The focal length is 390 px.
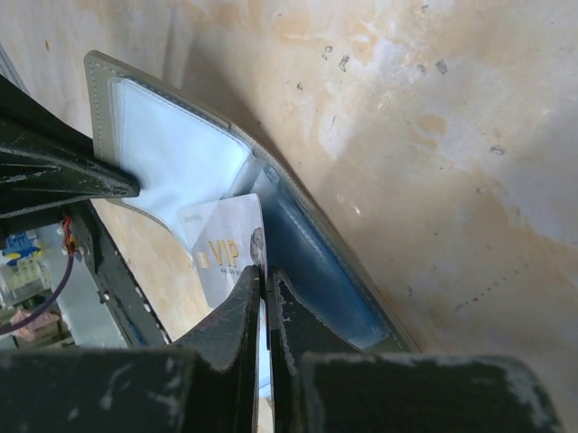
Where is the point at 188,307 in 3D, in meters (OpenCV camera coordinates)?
(-0.067, 0.060, 0.258)

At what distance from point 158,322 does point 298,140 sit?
249mm

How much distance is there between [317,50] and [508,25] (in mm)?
52

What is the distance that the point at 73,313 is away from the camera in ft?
2.261

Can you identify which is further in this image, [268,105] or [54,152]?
[54,152]

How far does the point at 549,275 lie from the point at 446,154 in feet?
0.113

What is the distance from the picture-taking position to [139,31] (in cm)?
19.3

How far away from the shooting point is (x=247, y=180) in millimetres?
149

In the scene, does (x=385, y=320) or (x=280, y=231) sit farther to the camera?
(x=280, y=231)

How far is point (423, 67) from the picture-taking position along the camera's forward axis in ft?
0.301

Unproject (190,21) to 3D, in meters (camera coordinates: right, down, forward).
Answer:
(-0.040, -0.080, 0.157)

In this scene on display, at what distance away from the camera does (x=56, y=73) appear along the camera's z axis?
0.338 m

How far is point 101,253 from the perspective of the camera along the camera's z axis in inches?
15.46

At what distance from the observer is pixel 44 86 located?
15.30 inches

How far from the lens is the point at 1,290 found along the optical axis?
0.794m

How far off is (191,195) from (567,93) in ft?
0.468

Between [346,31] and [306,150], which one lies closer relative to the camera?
[346,31]

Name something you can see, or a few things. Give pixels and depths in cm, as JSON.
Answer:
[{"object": "VIP card", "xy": [227, 245], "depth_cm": 16.8}, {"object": "open wallet", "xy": [165, 150], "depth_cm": 16.4}]
